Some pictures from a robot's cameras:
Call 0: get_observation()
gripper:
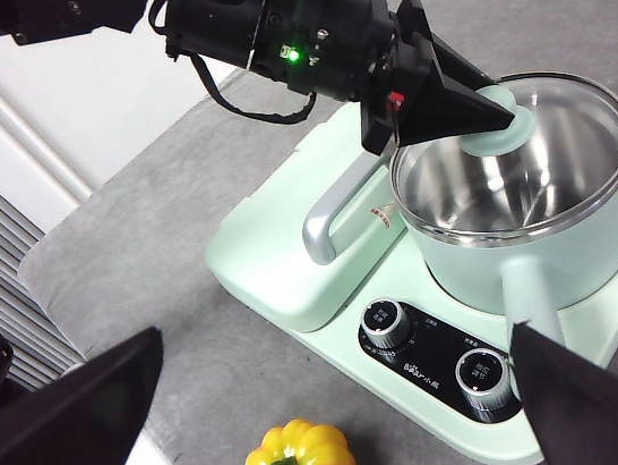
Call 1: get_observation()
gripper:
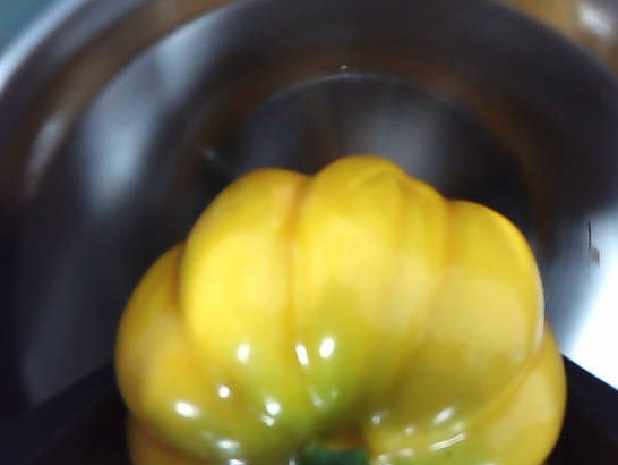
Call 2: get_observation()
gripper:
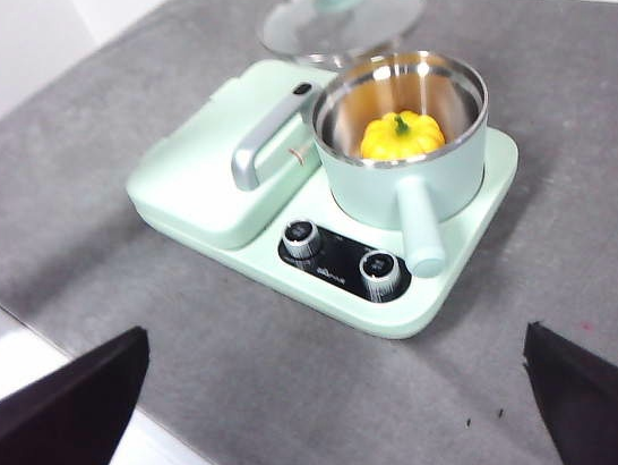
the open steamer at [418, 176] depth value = 0.415 m
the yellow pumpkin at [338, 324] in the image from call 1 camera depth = 0.073 m
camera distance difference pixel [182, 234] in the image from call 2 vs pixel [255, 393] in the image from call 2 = 0.073 m
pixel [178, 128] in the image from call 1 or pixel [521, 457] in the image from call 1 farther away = pixel [178, 128] in the image from call 1
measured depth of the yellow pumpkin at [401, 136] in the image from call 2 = 0.469 m
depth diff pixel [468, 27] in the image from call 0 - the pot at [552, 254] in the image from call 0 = 0.438 m
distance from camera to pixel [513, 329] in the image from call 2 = 0.441 m
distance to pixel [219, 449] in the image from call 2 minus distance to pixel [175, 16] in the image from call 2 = -0.572 m
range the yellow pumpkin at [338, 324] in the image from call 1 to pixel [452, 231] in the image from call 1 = 0.025 m
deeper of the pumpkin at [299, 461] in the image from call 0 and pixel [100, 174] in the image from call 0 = pixel [100, 174] in the image from call 0
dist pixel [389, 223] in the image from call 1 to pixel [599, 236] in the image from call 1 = 0.097 m
